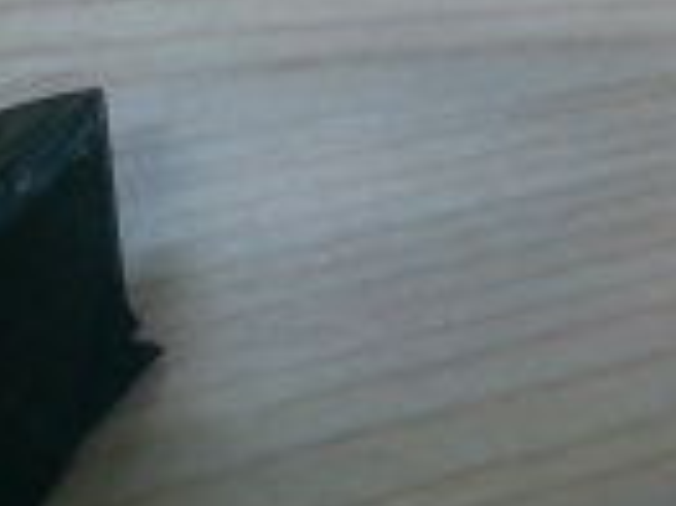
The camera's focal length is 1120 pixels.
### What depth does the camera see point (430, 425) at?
10.3 centimeters.

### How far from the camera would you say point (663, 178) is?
10.9 centimeters.

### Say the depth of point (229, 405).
10.5 centimeters.

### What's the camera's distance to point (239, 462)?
10.3 centimeters.

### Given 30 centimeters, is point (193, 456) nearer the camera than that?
Yes.

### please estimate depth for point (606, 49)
11.5 centimeters.

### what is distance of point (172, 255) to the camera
11.0 centimeters.

